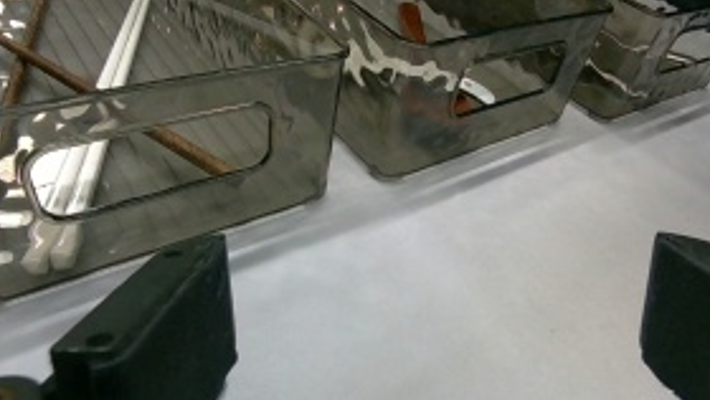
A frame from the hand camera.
pixel x=409, y=365 observed depth: 203 millimeters
front-most of pixel x=290, y=340, pixel x=447, y=97: pixel x=290, y=340
larger camera distance pixel x=559, y=3 or pixel x=292, y=363: pixel x=559, y=3
pixel x=706, y=211 camera range: 303 millimeters
lens-to-pixel x=485, y=127 distance: 302 millimeters
measured distance pixel x=706, y=211 to pixel x=559, y=3: 153 millimeters
true distance pixel x=447, y=97 to pixel x=290, y=340: 136 millimeters
